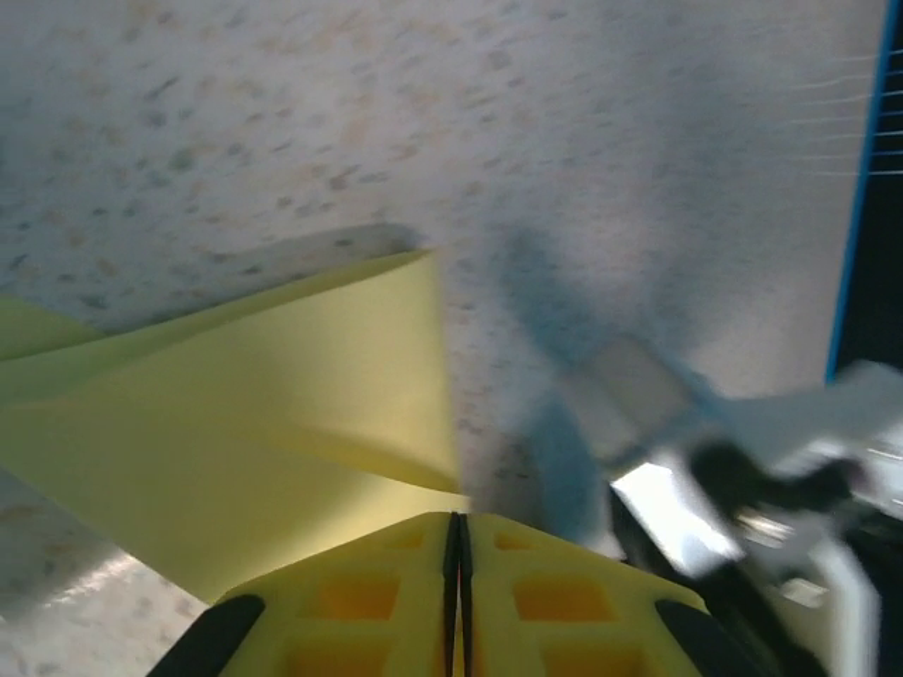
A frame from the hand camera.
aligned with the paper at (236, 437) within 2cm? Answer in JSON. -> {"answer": false}
